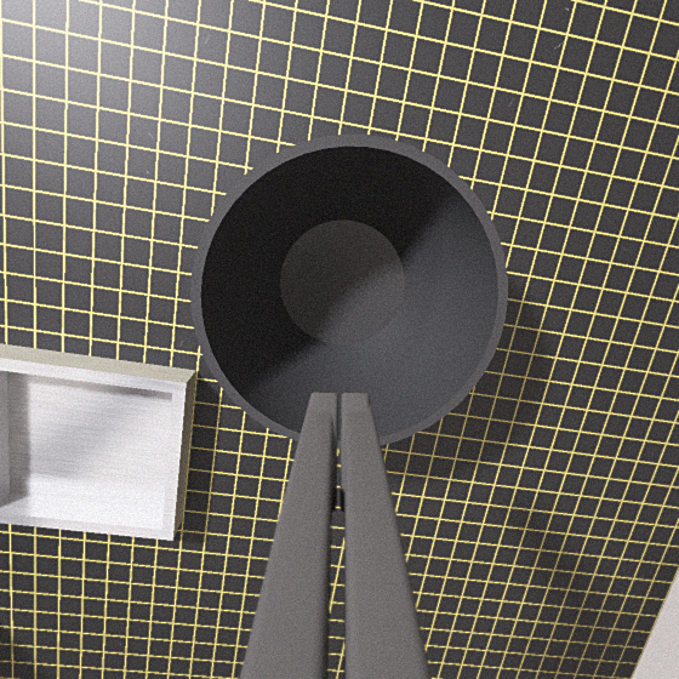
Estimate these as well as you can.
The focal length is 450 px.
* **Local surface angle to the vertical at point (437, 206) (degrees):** 19 degrees
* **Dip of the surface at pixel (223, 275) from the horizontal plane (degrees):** 72 degrees
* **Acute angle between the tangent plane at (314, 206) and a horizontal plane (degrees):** 56 degrees
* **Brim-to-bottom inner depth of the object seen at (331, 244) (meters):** 0.068 meters
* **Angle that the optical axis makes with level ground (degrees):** 75 degrees
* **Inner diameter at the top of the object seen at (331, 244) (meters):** 0.131 meters
